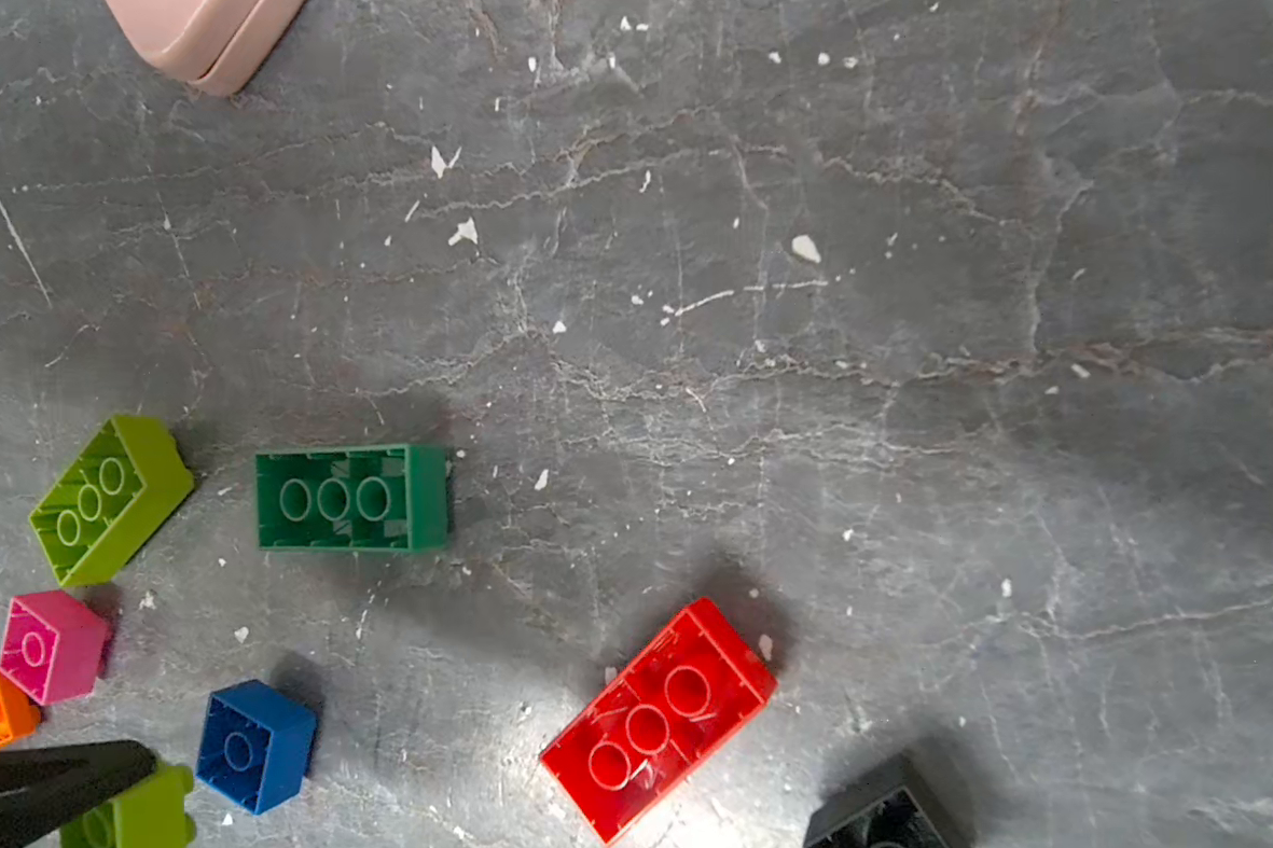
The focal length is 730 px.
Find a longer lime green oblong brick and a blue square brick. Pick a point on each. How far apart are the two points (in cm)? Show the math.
Longer lime green oblong brick: pixel (127, 482), depth ≈ 27.6 cm
Blue square brick: pixel (257, 724), depth ≈ 26.3 cm
Gap across the image ≈ 10.0 cm
Depth gap = 27.6 - 26.3 = 1.3 cm
Straight-line distance = √(gap across the image² + depth gap²) = √(10.0² + 1.3²) = 10.1 cm
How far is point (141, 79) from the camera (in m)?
0.29
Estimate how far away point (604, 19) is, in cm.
22.0
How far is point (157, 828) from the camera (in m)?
0.22
